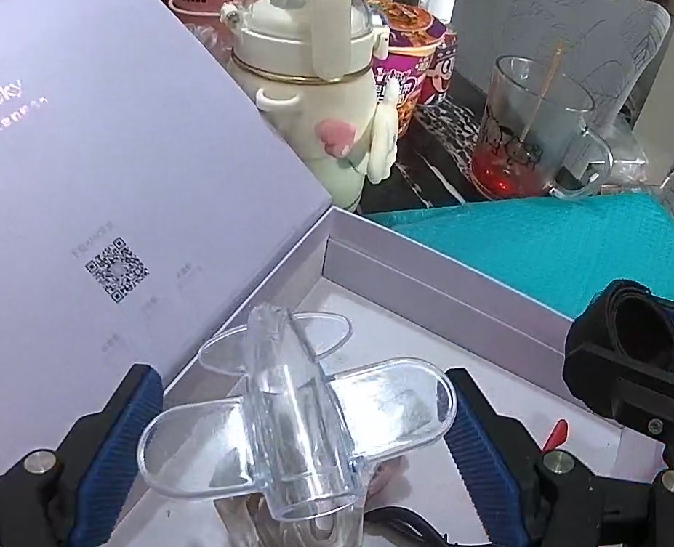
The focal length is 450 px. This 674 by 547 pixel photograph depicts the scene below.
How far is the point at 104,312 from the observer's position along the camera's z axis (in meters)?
0.14

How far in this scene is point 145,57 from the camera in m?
0.18

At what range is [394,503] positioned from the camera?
0.618 feet

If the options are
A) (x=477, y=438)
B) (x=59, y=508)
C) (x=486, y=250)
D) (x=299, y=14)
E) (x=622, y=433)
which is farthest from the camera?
(x=486, y=250)

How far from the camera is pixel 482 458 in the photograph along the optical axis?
0.09 m

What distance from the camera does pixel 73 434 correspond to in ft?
0.26

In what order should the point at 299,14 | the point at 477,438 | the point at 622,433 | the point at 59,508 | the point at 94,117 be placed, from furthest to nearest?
1. the point at 622,433
2. the point at 299,14
3. the point at 94,117
4. the point at 477,438
5. the point at 59,508

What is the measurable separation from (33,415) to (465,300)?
0.20 metres

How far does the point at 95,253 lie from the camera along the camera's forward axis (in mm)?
146

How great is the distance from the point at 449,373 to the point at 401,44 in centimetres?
28.3

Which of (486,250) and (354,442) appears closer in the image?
(354,442)

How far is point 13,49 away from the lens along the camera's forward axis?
0.14 m

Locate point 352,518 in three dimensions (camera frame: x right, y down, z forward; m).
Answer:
(0.007, 0.088, 0.144)

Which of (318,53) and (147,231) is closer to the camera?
(147,231)

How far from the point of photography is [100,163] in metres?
0.15

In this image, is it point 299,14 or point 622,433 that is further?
point 622,433

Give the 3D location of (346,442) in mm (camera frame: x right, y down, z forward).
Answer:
(3, 38, 95)

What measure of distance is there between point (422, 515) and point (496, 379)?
8.9cm

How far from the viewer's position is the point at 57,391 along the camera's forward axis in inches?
4.99

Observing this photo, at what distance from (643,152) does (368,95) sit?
1630 mm

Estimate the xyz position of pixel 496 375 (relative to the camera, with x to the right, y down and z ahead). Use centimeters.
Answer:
(9.2, 5.8, 23.8)

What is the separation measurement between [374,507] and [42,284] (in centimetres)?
16.8

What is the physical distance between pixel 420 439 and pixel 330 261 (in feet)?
0.54
